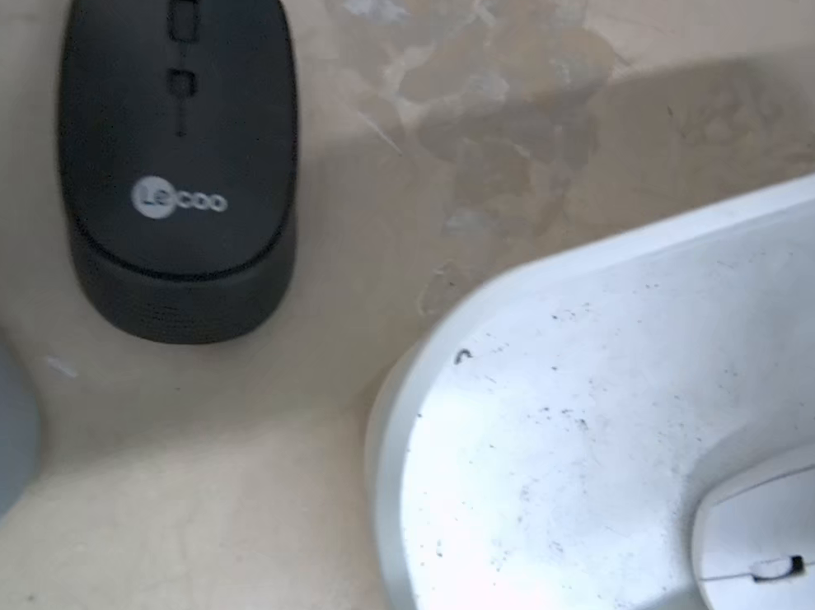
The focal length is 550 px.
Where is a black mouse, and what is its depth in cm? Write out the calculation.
Location: (180, 81)
Endpoints: (58, 143), (297, 143)
Size in the image = 297 - 58 = 239 px
Actual size ≈ 5.5 cm
Distance from the camera = focal length × actual size / size in the image = 550 × 5.5 / 239 = 12.7 cm
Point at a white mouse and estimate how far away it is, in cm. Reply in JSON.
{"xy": [812, 533], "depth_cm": 19.2}
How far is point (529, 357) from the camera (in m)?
0.185
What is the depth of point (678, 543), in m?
0.203
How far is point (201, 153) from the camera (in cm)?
13.3
